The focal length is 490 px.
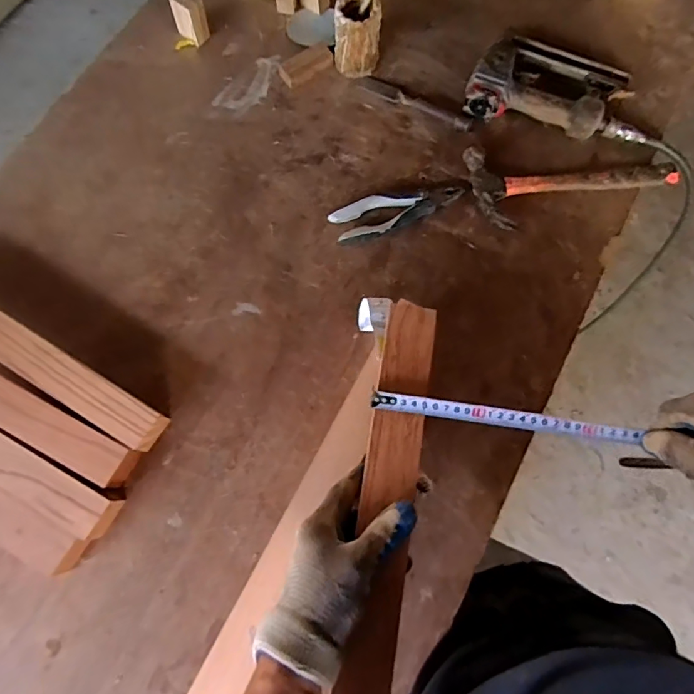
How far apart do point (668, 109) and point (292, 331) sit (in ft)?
2.180

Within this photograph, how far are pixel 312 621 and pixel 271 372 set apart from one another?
32.4 centimetres

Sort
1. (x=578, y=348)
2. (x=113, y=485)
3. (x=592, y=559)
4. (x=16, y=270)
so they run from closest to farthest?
(x=113, y=485) < (x=16, y=270) < (x=592, y=559) < (x=578, y=348)

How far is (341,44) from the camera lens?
713mm

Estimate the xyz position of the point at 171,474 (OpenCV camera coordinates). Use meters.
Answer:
(-0.212, 0.154, 0.594)

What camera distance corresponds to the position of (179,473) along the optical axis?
1.951 feet

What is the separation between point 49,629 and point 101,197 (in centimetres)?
53.9

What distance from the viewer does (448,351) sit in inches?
25.55

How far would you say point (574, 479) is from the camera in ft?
4.325

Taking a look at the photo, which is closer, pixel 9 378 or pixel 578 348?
pixel 9 378

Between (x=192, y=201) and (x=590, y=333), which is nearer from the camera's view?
(x=192, y=201)

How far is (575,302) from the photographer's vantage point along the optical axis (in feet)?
2.173

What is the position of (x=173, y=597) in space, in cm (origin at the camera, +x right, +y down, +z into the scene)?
(-19.9, 28.7, 56.4)

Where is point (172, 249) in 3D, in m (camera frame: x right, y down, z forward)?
(-0.241, -0.135, 0.680)

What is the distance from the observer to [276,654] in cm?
35.1

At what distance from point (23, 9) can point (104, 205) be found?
1.608m

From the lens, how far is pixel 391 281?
68.0cm

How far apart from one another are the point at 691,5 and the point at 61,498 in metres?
1.160

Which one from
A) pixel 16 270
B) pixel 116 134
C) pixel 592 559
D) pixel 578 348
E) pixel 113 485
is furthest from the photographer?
pixel 578 348

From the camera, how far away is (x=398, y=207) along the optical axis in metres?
0.693

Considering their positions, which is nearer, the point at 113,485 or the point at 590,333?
the point at 113,485

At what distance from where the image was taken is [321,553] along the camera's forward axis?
1.290 ft

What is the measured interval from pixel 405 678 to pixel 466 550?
148 mm
